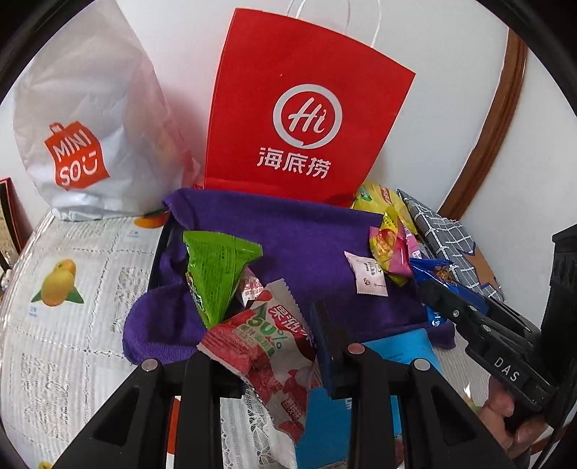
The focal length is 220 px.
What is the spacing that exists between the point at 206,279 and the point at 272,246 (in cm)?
12.4

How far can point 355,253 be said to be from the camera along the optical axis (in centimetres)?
30.9

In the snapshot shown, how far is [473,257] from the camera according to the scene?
415 mm

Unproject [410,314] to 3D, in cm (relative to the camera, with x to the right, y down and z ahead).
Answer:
(16.0, 8.0, 24.1)

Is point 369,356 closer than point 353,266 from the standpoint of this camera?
Yes

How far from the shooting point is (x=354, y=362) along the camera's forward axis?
7.2cm

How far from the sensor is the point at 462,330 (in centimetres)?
10.4

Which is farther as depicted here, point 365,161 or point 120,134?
point 365,161

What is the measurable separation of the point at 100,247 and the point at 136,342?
5.94 inches

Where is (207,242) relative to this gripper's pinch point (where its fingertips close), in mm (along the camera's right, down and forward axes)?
(-61, -41, 40)

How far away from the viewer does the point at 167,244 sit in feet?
0.670

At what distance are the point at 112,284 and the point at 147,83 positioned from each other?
8.70 inches

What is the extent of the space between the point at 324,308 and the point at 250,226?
0.654 ft

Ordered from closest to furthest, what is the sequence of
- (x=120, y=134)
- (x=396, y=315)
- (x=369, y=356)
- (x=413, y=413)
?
(x=413, y=413), (x=369, y=356), (x=120, y=134), (x=396, y=315)

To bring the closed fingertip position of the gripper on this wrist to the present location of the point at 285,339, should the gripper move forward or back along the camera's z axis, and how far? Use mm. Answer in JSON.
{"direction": "back", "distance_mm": 45}

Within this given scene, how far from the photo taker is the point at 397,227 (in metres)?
0.261

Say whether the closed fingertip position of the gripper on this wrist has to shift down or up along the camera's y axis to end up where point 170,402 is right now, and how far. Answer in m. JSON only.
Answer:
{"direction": "down", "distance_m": 0.024}

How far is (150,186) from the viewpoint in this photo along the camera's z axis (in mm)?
226

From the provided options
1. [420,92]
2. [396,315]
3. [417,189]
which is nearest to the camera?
[396,315]

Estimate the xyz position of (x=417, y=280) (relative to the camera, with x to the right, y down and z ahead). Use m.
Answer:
(0.106, 0.023, 0.152)

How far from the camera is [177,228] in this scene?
22.8 centimetres

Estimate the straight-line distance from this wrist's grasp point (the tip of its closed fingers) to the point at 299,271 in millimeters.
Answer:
132

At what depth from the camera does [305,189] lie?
299 mm

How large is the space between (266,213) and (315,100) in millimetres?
160

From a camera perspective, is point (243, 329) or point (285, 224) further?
point (285, 224)

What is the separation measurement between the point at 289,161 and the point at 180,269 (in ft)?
0.602

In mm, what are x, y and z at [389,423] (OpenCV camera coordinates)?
(29, 47, 42)
